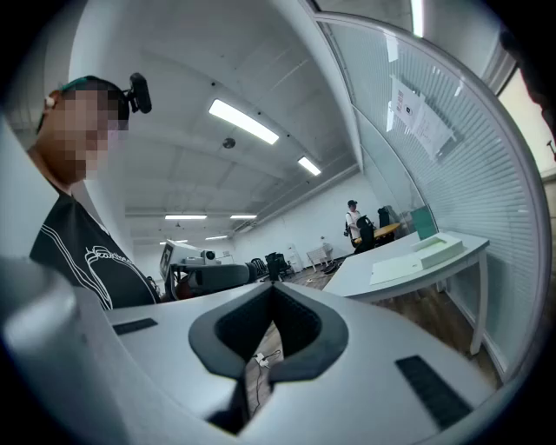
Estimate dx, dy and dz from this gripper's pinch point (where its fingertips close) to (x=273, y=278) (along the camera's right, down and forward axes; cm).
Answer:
(-7.5, 132.3, 286.9)

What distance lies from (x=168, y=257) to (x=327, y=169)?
5352 millimetres

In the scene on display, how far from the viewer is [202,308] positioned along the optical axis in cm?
6.3

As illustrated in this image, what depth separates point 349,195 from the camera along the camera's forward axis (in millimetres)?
4638

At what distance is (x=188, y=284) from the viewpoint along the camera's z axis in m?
0.177

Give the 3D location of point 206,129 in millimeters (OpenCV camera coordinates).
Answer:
(-1510, -1970, 2292)

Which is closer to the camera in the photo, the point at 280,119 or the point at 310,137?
the point at 280,119

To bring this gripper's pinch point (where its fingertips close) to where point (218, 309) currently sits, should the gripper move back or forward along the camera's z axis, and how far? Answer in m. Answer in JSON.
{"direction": "back", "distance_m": 0.042}

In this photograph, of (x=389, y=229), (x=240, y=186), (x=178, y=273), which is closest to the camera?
(x=178, y=273)

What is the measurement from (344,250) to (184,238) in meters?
7.323

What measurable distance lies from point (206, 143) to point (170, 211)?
135.76 inches

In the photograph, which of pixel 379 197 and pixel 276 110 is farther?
pixel 379 197

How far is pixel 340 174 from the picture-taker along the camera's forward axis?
4.377 meters

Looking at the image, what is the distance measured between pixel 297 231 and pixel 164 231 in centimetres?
648.2

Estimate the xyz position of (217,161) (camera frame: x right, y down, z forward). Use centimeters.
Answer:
(-164.1, -165.5, 330.0)

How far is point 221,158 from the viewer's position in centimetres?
327.4

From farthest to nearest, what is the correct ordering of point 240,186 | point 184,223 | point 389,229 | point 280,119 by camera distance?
point 184,223 → point 240,186 → point 280,119 → point 389,229

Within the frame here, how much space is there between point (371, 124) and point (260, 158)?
3.217m

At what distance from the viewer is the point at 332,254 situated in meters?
4.880

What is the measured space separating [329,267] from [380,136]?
3849mm

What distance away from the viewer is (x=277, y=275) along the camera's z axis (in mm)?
2958

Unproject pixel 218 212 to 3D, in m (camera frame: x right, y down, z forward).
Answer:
(-2.546, -0.360, 5.475)

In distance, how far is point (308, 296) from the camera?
0.083m

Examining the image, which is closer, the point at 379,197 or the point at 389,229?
the point at 389,229

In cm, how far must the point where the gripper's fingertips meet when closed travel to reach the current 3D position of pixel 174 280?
17.5

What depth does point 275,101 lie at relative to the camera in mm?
2155

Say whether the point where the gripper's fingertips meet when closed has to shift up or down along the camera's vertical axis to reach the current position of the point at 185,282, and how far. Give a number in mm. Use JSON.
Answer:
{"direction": "down", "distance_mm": 47}
